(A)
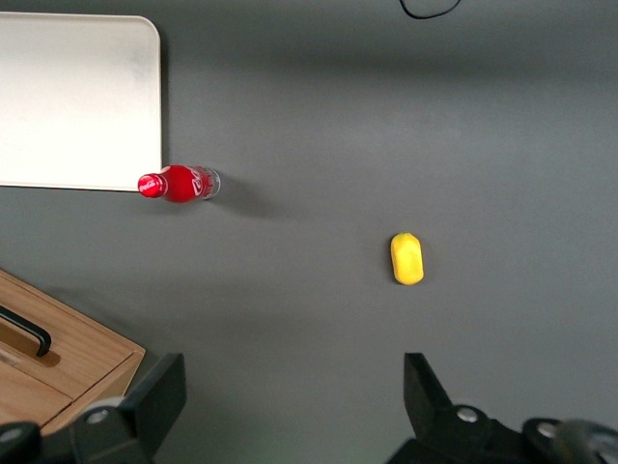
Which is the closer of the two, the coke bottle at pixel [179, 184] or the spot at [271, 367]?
Depth-wise, of the coke bottle at pixel [179, 184] and the spot at [271, 367], the nearer is the coke bottle at pixel [179, 184].
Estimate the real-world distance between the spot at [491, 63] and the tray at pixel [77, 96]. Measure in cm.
The direct distance between the spot at [491, 63] and the tray at pixel [77, 96] works out to 65.5 cm.
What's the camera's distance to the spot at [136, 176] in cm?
Seen from the camera, the spot at [136, 176] lies at a depth of 60.8 cm.
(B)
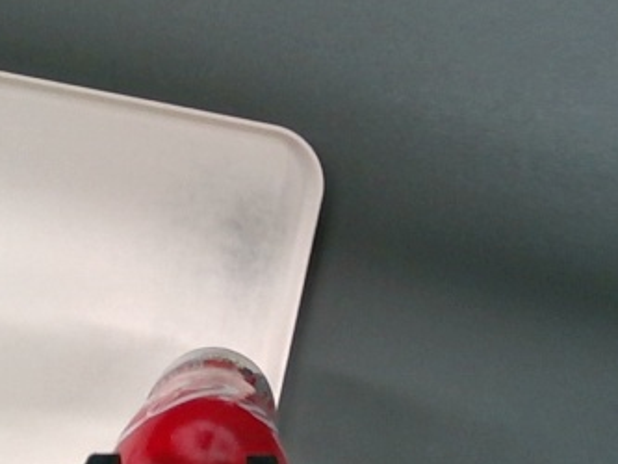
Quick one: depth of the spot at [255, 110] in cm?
The distance from the camera to the spot at [255, 110] is 42.6 cm.
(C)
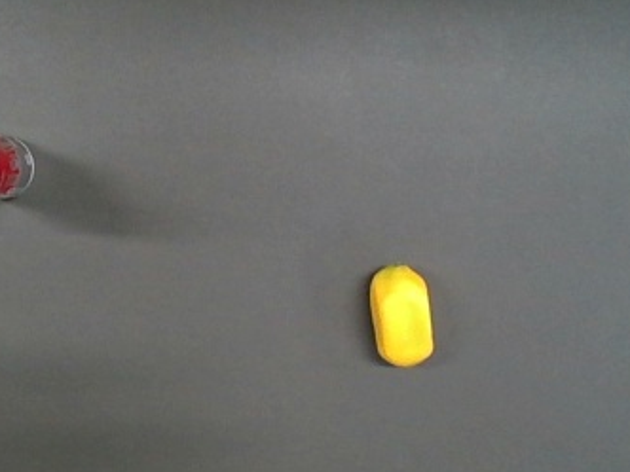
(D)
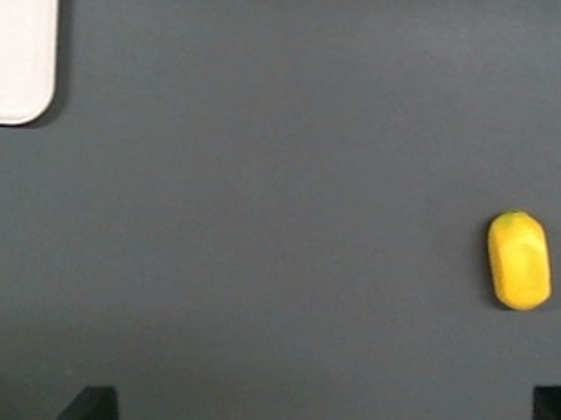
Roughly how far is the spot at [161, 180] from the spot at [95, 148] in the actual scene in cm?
From the spot at [161, 180] to the spot at [95, 148] it is 6.2 cm.
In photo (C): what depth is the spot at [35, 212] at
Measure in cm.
The image puts the spot at [35, 212] at a depth of 58.6 cm.
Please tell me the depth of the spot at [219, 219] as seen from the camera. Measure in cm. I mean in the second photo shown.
The range from the camera to the spot at [219, 219] is 42.3 cm.
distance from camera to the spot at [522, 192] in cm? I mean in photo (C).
Along the camera's viewing axis, the spot at [522, 192] is 61.9 cm out.
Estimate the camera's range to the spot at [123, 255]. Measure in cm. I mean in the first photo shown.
The camera is separated from the spot at [123, 255] by 62.9 cm.
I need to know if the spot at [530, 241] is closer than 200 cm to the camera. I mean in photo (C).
Yep
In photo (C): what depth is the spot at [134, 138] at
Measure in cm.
The camera is separated from the spot at [134, 138] by 58.7 cm.
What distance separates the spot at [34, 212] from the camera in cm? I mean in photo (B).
From where the picture was taken, the spot at [34, 212] is about 41.5 cm away.
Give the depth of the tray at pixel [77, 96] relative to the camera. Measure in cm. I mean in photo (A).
The depth of the tray at pixel [77, 96] is 59.5 cm.
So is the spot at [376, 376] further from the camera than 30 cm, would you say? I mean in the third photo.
Yep
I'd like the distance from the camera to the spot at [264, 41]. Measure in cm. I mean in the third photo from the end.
Looking through the camera, the spot at [264, 41] is about 42.6 cm away.
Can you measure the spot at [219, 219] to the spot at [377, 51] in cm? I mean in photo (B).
The spot at [219, 219] and the spot at [377, 51] sit about 13.6 cm from each other.
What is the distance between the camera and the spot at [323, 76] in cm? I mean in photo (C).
The spot at [323, 76] lies at roughly 59.5 cm from the camera.
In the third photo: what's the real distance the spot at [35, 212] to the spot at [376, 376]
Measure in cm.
The straight-line distance between the spot at [35, 212] and the spot at [376, 376] is 31.7 cm.
